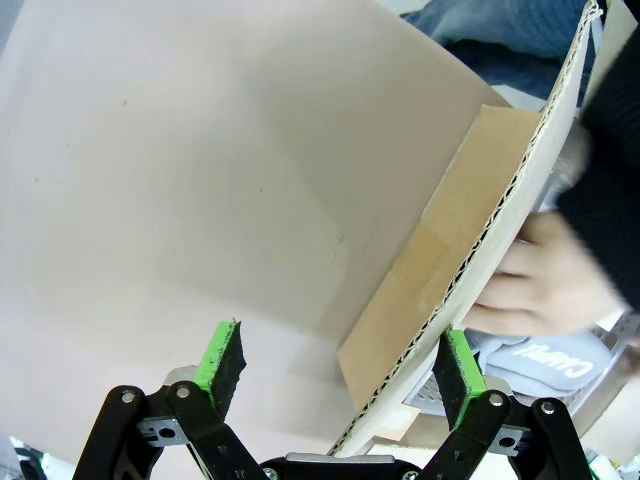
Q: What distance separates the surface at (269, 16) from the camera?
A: 21.2 cm
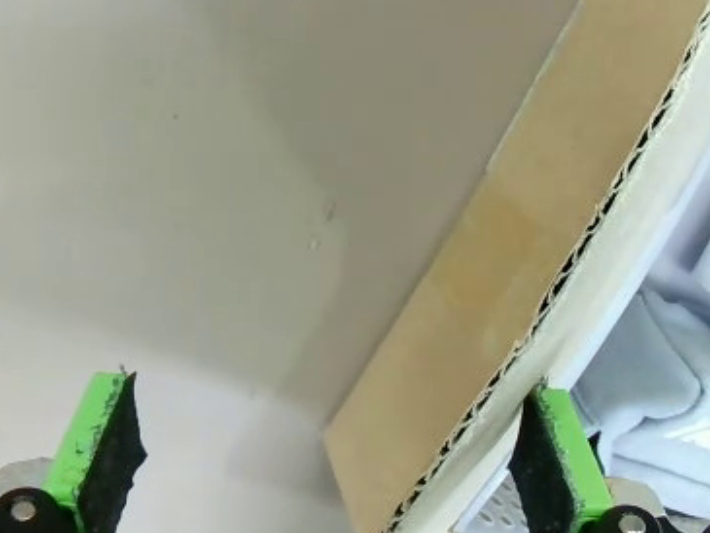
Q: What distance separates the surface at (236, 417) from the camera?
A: 31.5 cm
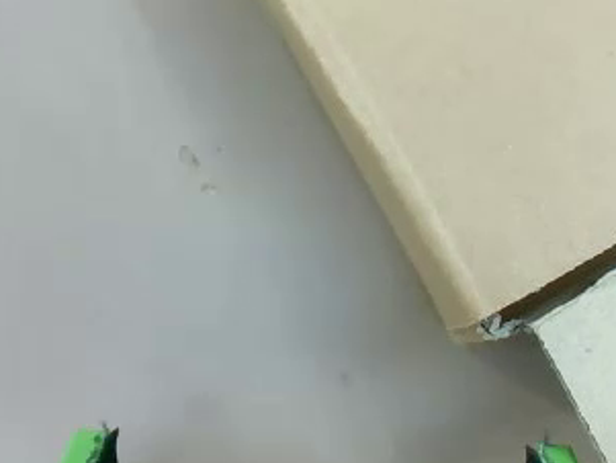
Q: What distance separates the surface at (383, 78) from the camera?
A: 13.6 cm
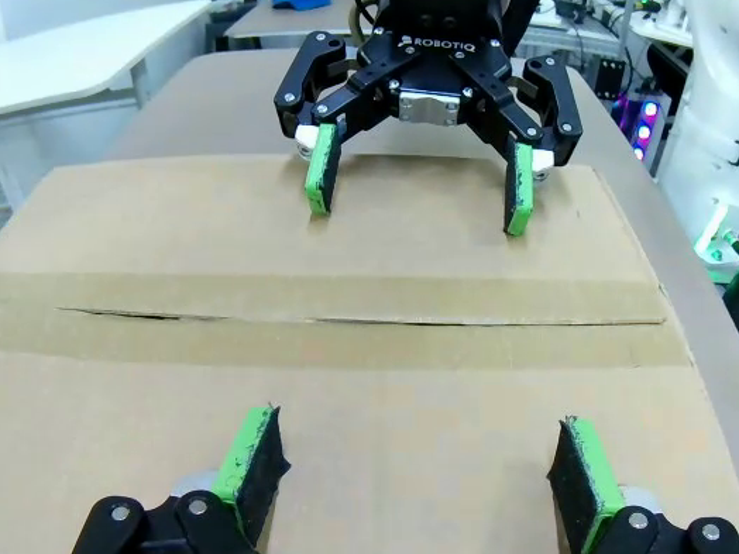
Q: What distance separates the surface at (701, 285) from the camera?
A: 35.1 cm
